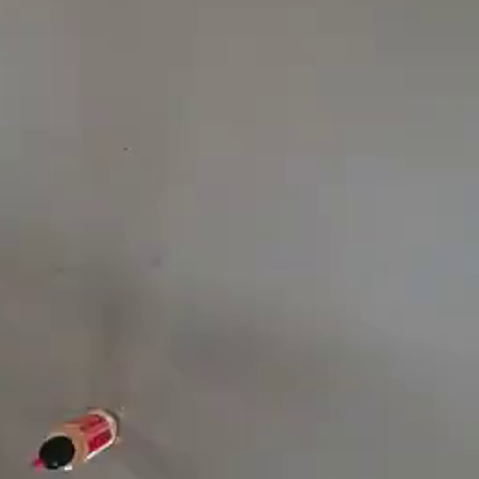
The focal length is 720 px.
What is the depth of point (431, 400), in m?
0.550
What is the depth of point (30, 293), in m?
0.640
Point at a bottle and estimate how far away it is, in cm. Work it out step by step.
Pixel: (84, 437)
Opposite edges: (65, 422), (85, 462)
Apparent size = √((85 - 65)² + (462 - 422)²) = 45 px
True size ≈ 3.3 cm
Distance = focal length · true size / apparent size = 720 · 3.3 / 45 = 52.8 cm
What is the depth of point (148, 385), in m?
0.609
